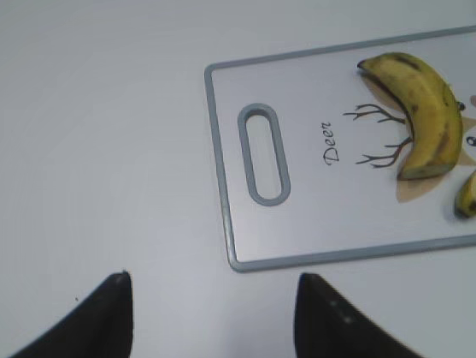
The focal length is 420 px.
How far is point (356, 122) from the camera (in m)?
0.403
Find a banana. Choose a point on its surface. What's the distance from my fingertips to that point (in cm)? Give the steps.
Where the fingertips would meet: pixel (212, 306), depth ≈ 12.0 cm
Banana: pixel (427, 100), depth ≈ 37.1 cm
Forward = object depth - fingertip depth = 37.1 - 12.0 = 25.1 cm
Right of the fingertips ≈ 19.4 cm
Down from the fingertips ≈ -11.3 cm
Total distance = sqrt(forward^2 + right^2 + down^2) = sqrt(25.1^2 + 19.4^2 + (-11.3)^2) = 33.7 cm
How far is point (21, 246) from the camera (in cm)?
40.3
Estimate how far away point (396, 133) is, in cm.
39.5
